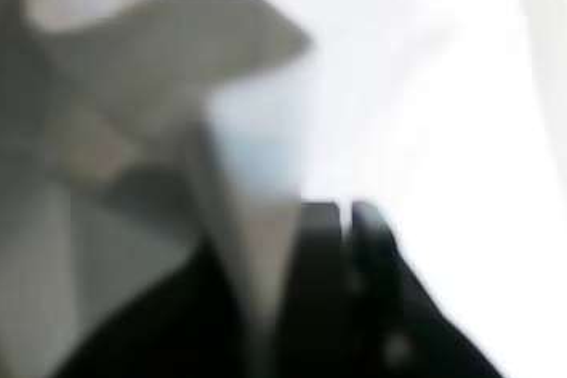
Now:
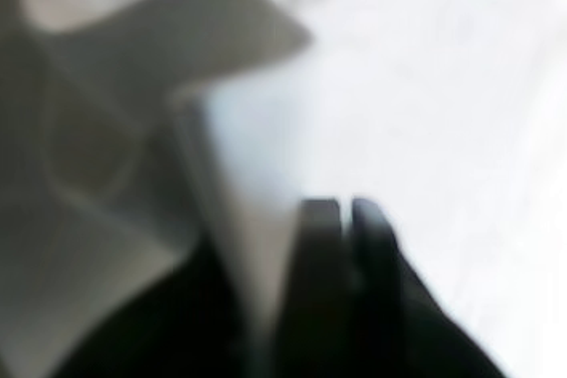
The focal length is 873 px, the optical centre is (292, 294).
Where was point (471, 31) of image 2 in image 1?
[340, 37]
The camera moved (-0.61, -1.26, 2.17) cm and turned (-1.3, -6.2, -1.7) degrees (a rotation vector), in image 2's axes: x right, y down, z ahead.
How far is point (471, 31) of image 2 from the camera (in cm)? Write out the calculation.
In image 1: (340, 37)
Lens distortion: small
Corrected for the turn = (340, 37) rotated by (1.3, 6.2, 1.7) degrees = (444, 15)
Disparity in x = 444 - 471 = -27 px
Pixels from centre = 444 - 292 = 152 px
Depth = (focal length * move right - pixels from centre * move ahead) / disparity = (873 * (-0.61) - 152 * 2.17) / (-27) = (-532.53 - 329.84) / (-27) = -862.37 / (-27) = 31.9 cm
